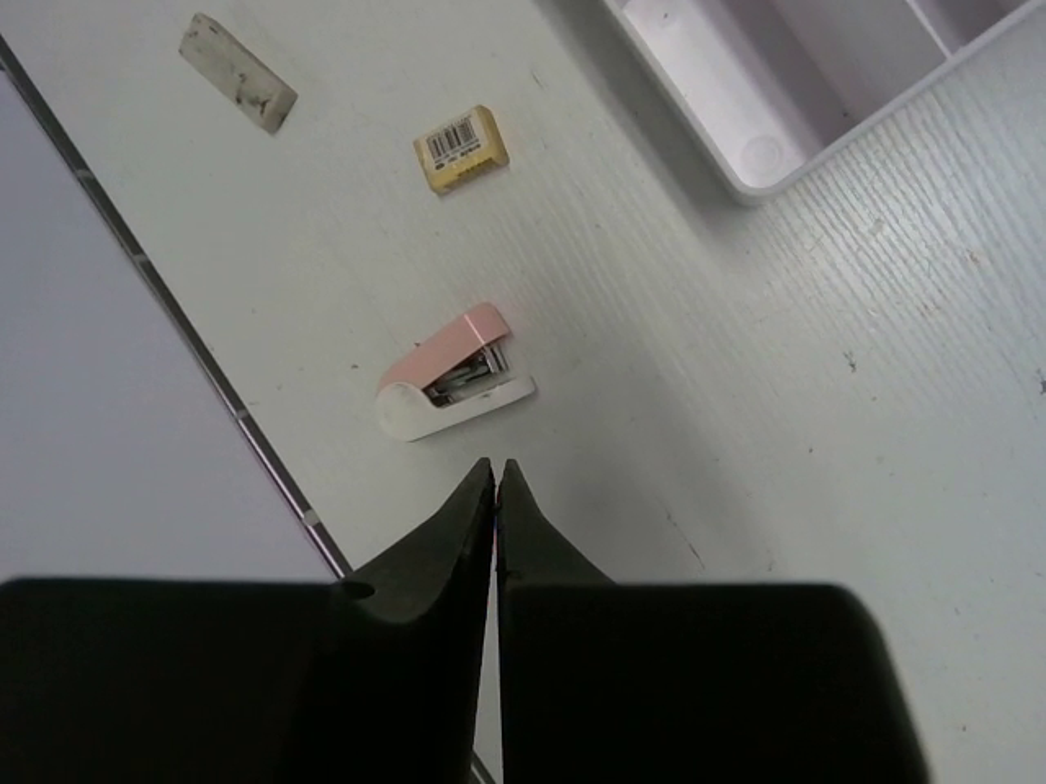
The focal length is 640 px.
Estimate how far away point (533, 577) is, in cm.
8.2
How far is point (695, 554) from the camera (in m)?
0.27
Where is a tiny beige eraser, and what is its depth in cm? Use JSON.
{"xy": [223, 61], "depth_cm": 27.7}
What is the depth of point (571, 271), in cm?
26.1
